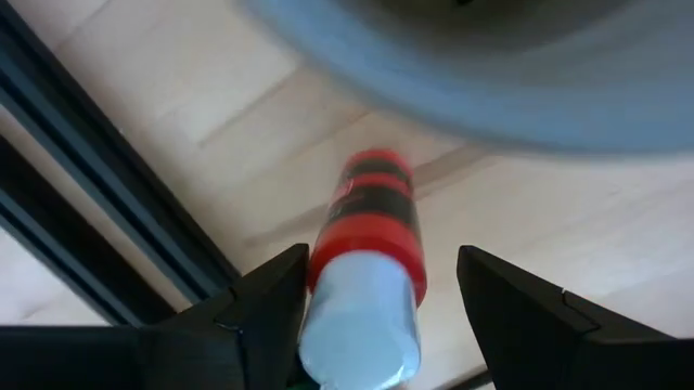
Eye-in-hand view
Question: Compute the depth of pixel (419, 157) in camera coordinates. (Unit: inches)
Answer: It's roughly 6.2 inches from the lens.

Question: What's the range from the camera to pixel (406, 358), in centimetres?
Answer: That's 8.2 centimetres.

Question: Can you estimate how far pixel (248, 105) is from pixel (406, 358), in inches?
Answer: I get 4.8 inches.

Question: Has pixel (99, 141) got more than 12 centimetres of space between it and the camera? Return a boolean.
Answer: True

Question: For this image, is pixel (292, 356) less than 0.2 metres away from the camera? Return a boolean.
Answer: True

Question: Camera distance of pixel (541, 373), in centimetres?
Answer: Pixel (541, 373) sits about 6.7 centimetres away.

